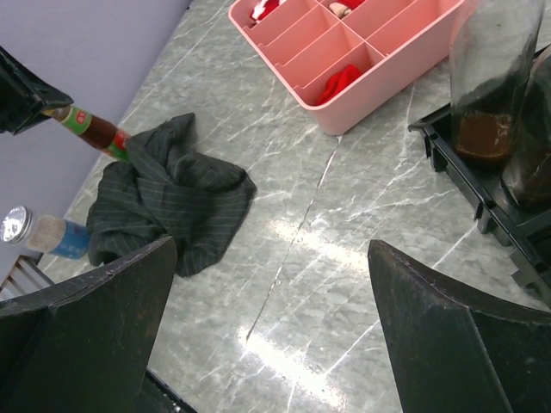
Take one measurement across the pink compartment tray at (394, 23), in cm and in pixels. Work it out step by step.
Real size ~ 16.3 cm
Edge pixels: (346, 16), (346, 130)
Apparent size = 130 - 16 = 114 px
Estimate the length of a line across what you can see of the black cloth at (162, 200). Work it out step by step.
Real size ~ 21.2 cm
Edge pixels: (106, 168), (231, 239)
Apparent size = sqrt((231 - 106)**2 + (239 - 168)**2) = 144 px
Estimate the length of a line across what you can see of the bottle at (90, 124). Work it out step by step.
Real size ~ 4.2 cm
Edge pixels: (84, 139), (95, 116)
Apparent size = sqrt((95 - 84)**2 + (139 - 116)**2) = 25 px
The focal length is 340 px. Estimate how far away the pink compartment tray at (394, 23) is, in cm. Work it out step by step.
Distance from the camera = focal length * real size / apparent size = 340 * 16.3 / 114 = 48.6 cm
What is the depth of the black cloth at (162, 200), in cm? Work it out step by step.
Distance from the camera = focal length * real size / apparent size = 340 * 21.2 / 144 = 50.1 cm
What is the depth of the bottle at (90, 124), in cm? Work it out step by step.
Distance from the camera = focal length * real size / apparent size = 340 * 4.2 / 25 = 57.1 cm
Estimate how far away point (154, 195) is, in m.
0.458
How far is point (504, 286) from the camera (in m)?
0.340
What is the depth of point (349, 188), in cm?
45.0
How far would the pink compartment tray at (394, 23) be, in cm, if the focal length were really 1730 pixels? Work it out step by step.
Distance from the camera = focal length * real size / apparent size = 1730 * 16.3 / 114 = 247.4 cm
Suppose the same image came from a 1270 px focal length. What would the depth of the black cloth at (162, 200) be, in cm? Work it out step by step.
Distance from the camera = focal length * real size / apparent size = 1270 * 21.2 / 144 = 187.0 cm
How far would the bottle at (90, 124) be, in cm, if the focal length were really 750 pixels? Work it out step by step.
Distance from the camera = focal length * real size / apparent size = 750 * 4.2 / 25 = 126.0 cm
